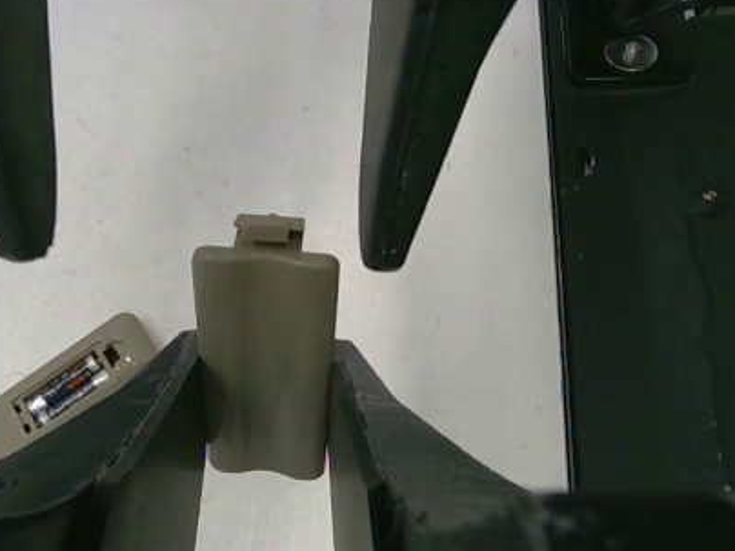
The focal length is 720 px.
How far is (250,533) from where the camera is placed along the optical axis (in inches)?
13.31

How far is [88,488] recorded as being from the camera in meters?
0.071

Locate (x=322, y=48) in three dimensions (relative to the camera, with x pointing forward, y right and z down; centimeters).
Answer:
(47.9, -3.0, -15.3)

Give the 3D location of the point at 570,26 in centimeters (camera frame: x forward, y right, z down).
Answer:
(45.4, 12.4, -15.4)

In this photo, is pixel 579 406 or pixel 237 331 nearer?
pixel 237 331

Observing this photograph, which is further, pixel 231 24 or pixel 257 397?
pixel 231 24

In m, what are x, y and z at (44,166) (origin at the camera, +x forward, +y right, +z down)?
(0.109, -0.051, -0.017)

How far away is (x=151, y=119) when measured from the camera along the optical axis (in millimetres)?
463

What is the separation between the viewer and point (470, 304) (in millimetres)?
386

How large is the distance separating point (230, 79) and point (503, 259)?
22.0 centimetres

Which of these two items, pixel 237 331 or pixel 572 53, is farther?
pixel 572 53

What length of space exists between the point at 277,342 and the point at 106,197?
0.353 meters

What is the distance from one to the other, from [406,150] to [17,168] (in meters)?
0.055

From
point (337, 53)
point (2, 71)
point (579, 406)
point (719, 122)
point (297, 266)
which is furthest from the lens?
point (337, 53)

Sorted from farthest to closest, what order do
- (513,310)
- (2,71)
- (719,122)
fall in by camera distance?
(719,122), (513,310), (2,71)

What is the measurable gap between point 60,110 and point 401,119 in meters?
0.446

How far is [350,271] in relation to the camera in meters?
0.399

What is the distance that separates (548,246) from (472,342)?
2.78 inches

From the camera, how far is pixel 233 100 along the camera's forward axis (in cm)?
46.4

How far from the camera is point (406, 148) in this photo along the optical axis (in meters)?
0.097

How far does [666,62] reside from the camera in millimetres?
437

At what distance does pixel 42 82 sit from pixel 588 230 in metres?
0.336

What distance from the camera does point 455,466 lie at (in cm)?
8.4
